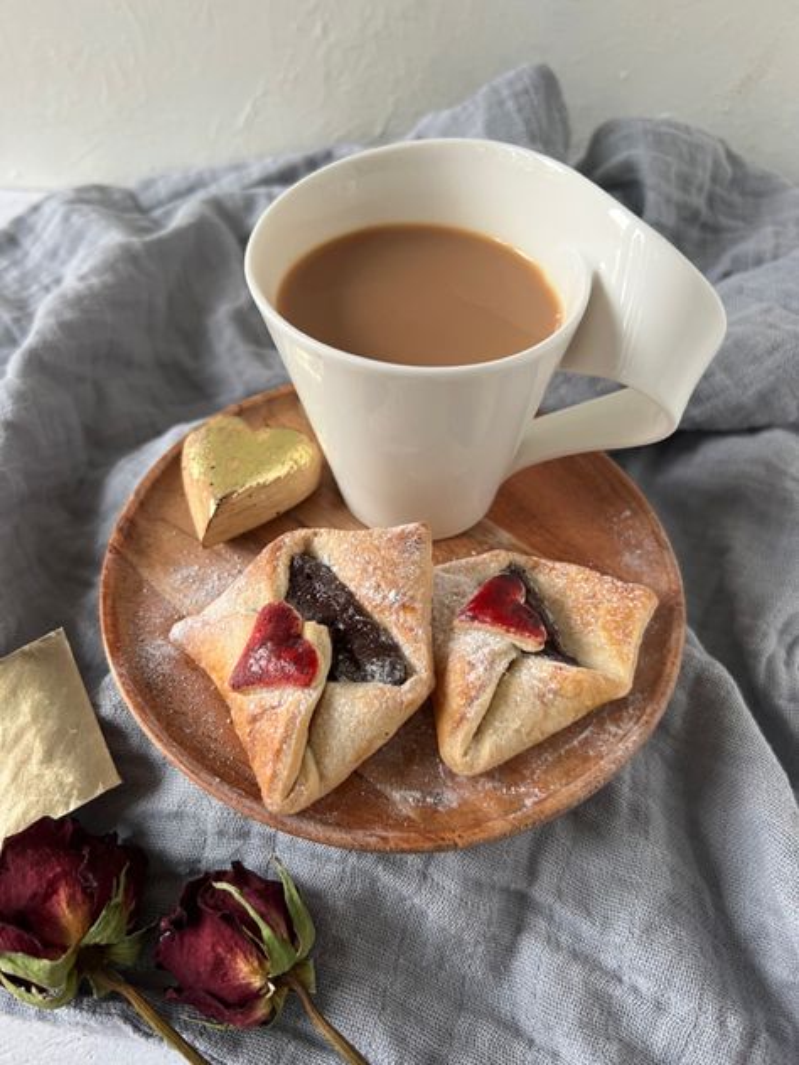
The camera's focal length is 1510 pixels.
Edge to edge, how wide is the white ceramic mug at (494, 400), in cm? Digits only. 13.9
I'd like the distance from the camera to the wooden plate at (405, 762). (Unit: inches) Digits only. 17.4
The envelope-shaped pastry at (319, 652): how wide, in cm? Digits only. 8.6
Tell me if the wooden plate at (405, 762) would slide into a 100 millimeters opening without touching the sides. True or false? False.
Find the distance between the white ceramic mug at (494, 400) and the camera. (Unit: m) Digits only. 0.445
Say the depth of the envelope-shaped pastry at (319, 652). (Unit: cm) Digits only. 43.2
